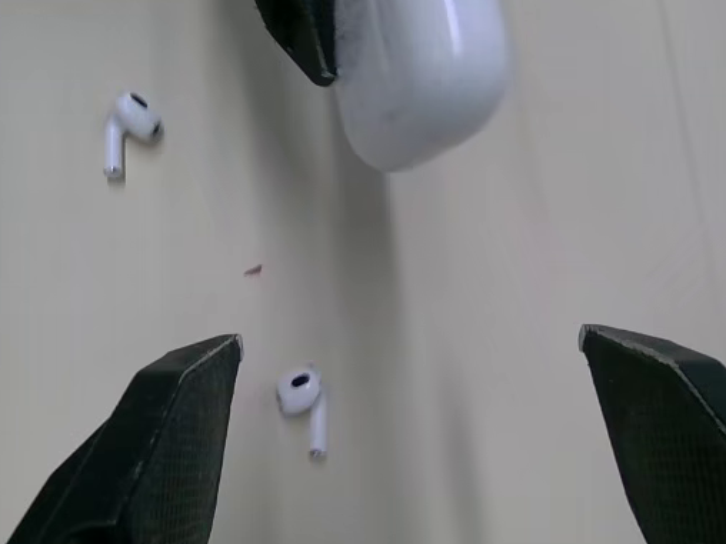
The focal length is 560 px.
What's the range from the camera to the spot at pixel (x=323, y=10)? 4.5 inches
Please determine whether the spot at pixel (x=292, y=540) is closer to the camera than the spot at pixel (x=406, y=351). yes
Farther one, the spot at pixel (x=533, y=124) or the spot at pixel (x=199, y=426)? the spot at pixel (x=533, y=124)
Can you tell if the spot at pixel (x=127, y=227) is more than 4 inches away from the camera? yes
What depth does the camera see the spot at pixel (x=157, y=434) at? 2.6 inches
